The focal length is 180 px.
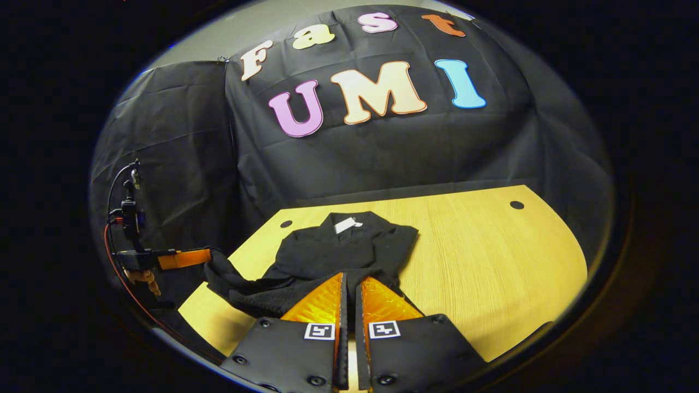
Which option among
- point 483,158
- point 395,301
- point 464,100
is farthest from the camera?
point 483,158

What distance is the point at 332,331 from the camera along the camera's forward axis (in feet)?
0.211

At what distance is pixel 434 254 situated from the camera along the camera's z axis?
36.5cm

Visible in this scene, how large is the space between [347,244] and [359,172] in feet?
1.548

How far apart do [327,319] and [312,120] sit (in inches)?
34.13

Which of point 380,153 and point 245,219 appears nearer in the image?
point 380,153

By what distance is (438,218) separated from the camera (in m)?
0.486

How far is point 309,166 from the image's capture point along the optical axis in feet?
2.849

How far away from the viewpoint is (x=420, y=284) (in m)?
0.305

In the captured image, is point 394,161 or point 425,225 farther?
point 394,161

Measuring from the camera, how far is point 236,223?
0.941m

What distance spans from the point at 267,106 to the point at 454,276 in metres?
1.095

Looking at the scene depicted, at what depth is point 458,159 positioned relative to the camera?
0.640 m

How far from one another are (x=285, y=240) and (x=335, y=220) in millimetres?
181

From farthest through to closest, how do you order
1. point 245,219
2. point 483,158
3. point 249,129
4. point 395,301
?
1. point 245,219
2. point 249,129
3. point 483,158
4. point 395,301

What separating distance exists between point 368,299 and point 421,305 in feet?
0.764

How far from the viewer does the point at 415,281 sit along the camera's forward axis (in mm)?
315

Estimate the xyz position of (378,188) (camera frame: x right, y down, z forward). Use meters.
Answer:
(0.154, -0.139, 0.831)

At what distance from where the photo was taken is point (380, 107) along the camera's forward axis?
2.022ft

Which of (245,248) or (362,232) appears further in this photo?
(245,248)

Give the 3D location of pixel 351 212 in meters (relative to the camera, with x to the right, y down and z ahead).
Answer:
(0.022, -0.008, 0.663)

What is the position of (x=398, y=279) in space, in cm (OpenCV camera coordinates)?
(10.7, 15.0, 33.0)

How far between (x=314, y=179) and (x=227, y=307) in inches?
30.11
